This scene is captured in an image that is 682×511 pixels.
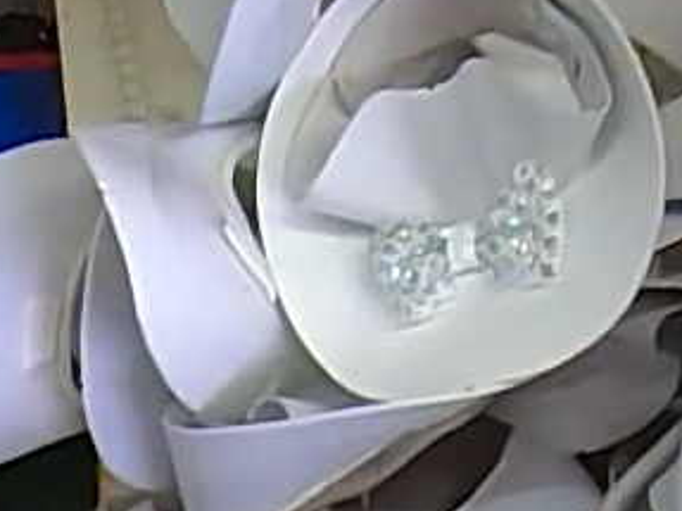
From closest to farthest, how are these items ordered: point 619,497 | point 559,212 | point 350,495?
1. point 559,212
2. point 619,497
3. point 350,495

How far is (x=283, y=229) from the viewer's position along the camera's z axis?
391 millimetres

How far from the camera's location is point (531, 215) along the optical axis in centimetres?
36.6

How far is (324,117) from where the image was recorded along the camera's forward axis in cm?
42.0

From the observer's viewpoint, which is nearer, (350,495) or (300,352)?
(300,352)

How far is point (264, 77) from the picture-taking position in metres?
0.407

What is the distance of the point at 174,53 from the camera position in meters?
0.852

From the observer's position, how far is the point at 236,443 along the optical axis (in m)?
0.361

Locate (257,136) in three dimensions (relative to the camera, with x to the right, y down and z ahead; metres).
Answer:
(-0.027, -0.038, 0.430)

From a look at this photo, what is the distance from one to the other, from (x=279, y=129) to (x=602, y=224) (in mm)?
109

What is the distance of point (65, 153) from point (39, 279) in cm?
4.6

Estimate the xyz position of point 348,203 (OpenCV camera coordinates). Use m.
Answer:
(0.002, -0.015, 0.385)

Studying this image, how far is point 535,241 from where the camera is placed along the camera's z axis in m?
0.361

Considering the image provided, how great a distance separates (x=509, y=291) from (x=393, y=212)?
45 millimetres

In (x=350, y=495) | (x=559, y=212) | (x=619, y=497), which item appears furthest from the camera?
(x=350, y=495)

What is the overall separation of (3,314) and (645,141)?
0.649 ft

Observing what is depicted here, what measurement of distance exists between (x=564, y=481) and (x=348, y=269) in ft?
0.339

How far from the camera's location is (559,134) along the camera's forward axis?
37.6 centimetres

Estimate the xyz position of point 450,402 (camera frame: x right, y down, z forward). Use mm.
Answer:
(27, 37, 339)

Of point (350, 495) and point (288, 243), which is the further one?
point (350, 495)

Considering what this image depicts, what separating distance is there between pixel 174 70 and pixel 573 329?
1.867 feet

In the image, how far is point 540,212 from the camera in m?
0.363

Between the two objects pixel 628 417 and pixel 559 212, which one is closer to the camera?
pixel 559 212
